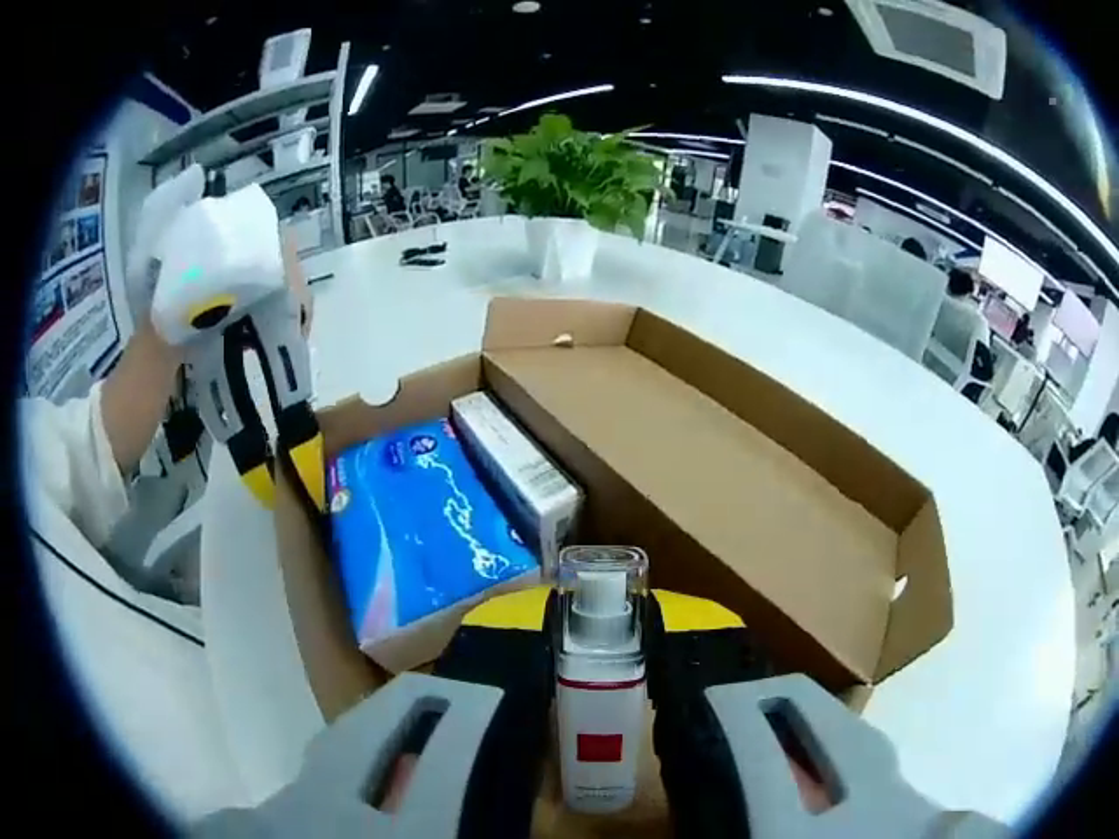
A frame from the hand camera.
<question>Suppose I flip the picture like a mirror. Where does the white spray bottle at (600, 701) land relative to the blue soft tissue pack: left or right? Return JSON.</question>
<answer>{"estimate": "left"}</answer>
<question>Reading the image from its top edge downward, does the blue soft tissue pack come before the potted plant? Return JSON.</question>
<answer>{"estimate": "no"}</answer>
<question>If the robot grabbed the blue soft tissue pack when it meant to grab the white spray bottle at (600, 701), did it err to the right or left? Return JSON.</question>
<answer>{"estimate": "left"}</answer>
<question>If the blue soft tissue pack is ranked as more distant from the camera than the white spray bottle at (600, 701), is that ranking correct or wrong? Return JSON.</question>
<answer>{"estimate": "correct"}</answer>
